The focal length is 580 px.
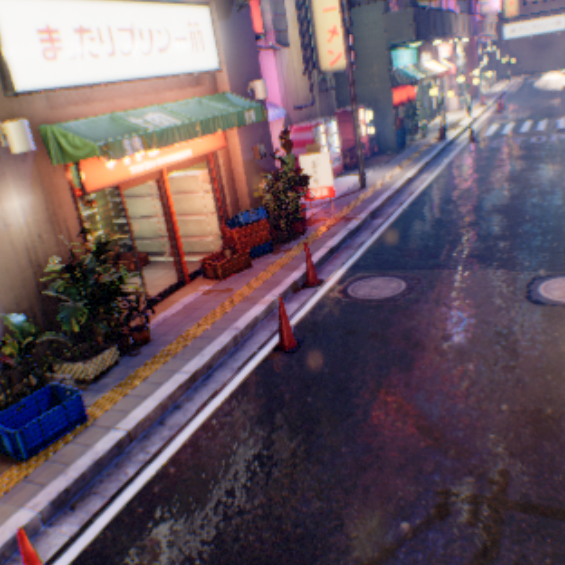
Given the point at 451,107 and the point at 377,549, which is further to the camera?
the point at 451,107

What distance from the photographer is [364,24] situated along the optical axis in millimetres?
23003

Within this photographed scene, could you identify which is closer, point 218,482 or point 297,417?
point 218,482

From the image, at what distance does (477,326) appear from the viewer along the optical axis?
8.55m

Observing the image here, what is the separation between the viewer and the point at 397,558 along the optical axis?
4893mm

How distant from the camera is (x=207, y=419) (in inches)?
290

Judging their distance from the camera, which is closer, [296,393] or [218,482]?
[218,482]

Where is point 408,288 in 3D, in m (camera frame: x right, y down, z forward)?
(2.24, 0.10, 10.33)

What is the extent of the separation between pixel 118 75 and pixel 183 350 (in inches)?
185

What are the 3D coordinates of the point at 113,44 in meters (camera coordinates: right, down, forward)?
(-2.80, -3.94, 9.40)

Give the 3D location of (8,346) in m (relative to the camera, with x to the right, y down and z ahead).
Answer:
(-3.49, 0.80, 7.40)

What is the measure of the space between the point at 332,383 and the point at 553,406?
264 cm

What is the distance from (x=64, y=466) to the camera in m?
6.51

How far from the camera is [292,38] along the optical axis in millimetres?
19294

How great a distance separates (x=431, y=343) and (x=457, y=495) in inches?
122

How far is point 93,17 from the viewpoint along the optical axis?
9002 mm

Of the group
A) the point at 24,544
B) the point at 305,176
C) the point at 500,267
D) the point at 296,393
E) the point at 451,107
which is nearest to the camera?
the point at 24,544

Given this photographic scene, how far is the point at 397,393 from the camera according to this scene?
7.21m

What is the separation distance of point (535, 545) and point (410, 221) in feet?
34.0

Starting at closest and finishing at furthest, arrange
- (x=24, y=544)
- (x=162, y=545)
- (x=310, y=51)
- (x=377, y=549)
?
1. (x=24, y=544)
2. (x=377, y=549)
3. (x=162, y=545)
4. (x=310, y=51)

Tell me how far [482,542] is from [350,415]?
7.47 feet

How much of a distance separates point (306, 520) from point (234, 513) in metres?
0.73

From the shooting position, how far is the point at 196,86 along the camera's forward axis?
12231mm
